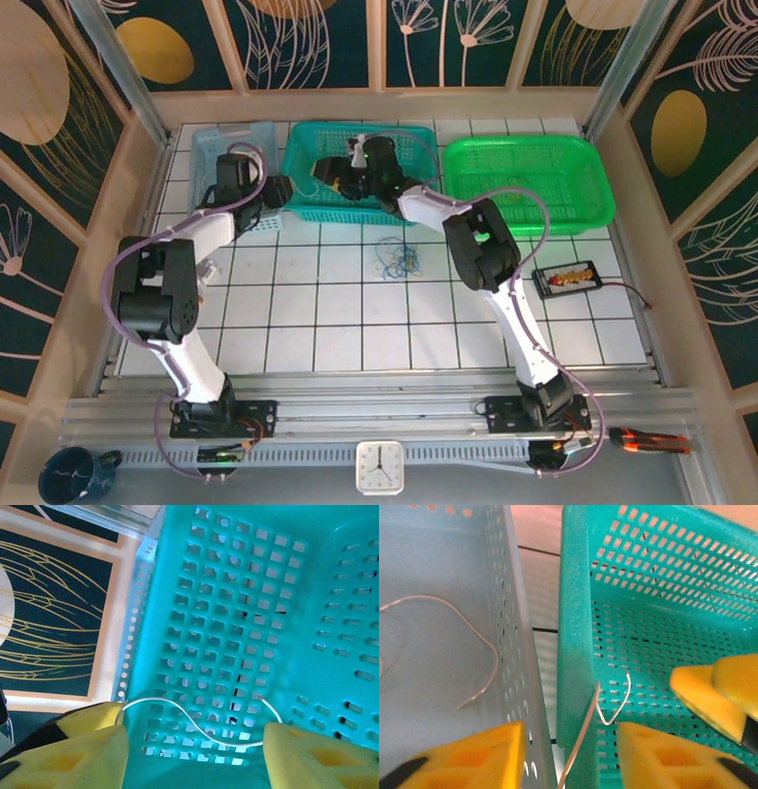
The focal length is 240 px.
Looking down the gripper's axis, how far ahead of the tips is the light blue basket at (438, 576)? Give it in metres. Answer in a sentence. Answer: Along where the gripper points, the separation between its tips and the light blue basket at (438, 576) is 0.141 m.
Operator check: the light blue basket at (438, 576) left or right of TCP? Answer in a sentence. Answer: To line up with the light blue basket at (438, 576), the gripper must shift left.
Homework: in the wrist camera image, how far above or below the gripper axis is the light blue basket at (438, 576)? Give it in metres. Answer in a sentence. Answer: Measured in the wrist cam image, the light blue basket at (438, 576)'s vertical distance from the end effector's aim line is 0.038 m up.
